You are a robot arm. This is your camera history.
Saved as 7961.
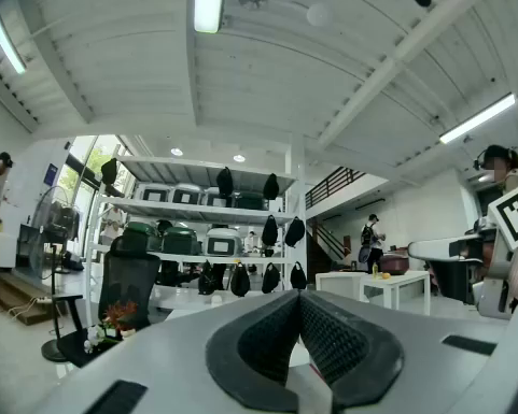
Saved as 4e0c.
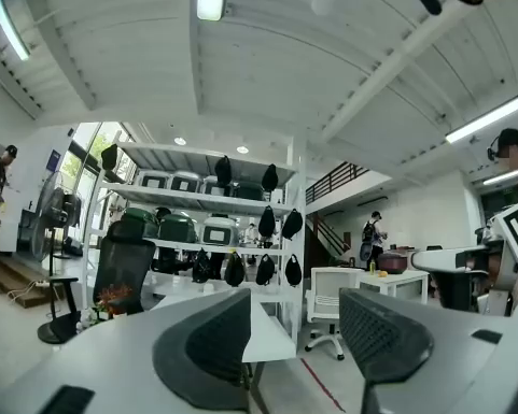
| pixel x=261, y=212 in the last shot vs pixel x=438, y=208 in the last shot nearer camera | pixel x=261, y=212 in the last shot |
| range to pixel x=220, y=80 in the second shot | 177 centimetres |
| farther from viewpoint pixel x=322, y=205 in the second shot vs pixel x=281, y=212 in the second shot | pixel x=322, y=205 in the second shot |
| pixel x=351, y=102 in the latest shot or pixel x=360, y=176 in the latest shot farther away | pixel x=360, y=176 in the latest shot |
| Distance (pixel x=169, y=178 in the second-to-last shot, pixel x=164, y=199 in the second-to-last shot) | 43 centimetres |
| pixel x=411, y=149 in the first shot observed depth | 215 centimetres |
